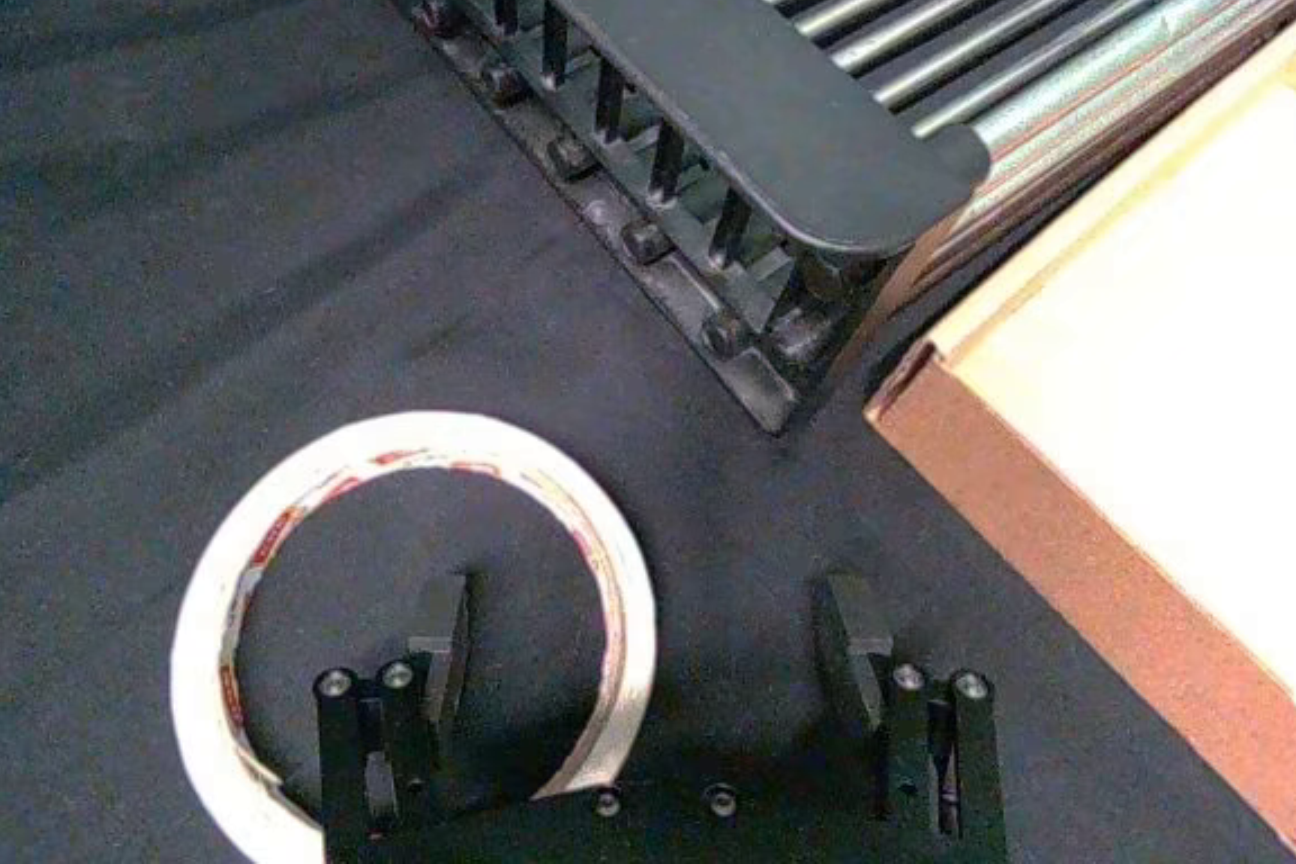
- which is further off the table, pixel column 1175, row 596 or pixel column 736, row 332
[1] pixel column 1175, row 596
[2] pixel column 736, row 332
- 1
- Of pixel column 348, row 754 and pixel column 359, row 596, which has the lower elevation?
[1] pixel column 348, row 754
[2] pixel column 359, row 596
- 2
